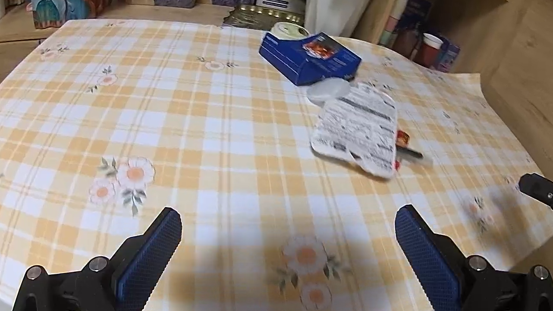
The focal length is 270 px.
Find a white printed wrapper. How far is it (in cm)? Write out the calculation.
Location: (357, 130)
Edges: (320, 110), (396, 139)
Apparent span = sqrt((396 - 320)^2 + (139 - 110)^2) = 81 px
Physical span ≈ 10.9 cm
Depth = focal length * physical span / apparent span = 270 * 10.9 / 81 = 36.3 cm
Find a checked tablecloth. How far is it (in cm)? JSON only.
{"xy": [184, 121], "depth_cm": 29.1}
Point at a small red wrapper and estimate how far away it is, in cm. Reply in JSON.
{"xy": [402, 139], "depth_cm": 36.3}
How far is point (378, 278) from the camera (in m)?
0.206
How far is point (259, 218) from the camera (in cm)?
22.8
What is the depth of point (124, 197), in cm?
20.1
